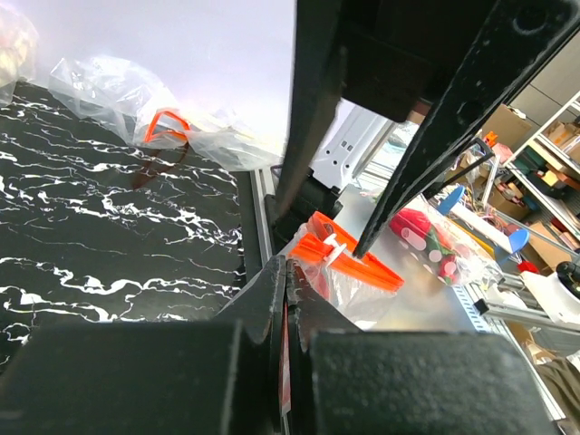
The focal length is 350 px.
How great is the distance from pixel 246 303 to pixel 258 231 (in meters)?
0.53

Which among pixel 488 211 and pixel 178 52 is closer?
pixel 178 52

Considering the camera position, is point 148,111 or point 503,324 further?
point 503,324

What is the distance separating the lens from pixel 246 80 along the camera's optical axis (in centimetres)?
72.4

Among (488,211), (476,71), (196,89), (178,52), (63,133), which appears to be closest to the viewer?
(476,71)

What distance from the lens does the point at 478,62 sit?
116 mm

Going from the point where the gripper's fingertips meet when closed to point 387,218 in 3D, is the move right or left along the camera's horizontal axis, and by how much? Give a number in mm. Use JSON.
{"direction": "right", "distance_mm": 44}

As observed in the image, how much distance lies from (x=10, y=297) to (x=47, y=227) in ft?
0.34

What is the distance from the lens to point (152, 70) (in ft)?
2.24

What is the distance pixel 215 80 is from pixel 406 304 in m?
0.58

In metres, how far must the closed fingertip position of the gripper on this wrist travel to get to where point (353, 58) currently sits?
0.10

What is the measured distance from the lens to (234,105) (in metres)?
0.76

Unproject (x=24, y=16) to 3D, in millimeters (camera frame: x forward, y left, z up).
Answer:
(597, 455, 347)

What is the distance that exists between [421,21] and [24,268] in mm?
451

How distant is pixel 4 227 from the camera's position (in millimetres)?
412

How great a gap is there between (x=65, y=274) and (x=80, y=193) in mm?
140

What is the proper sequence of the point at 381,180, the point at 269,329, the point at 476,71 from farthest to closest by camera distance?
the point at 381,180, the point at 476,71, the point at 269,329

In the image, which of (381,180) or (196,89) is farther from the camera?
(381,180)

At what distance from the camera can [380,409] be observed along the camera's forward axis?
0.100 feet

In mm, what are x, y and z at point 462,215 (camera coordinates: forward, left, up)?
(2357, -1149, 38)

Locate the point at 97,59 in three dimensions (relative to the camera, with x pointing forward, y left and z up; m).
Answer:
(0.616, 0.342, 0.285)

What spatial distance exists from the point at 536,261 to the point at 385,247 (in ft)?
10.89

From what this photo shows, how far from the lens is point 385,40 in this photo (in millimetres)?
147

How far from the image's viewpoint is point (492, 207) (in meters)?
3.73

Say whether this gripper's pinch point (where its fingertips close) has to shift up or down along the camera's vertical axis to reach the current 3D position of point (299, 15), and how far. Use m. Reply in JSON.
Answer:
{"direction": "up", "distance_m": 0.098}

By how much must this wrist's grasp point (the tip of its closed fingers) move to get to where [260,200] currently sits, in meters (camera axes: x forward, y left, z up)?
(0.535, 0.058, 0.058)

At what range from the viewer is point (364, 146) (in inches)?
19.64
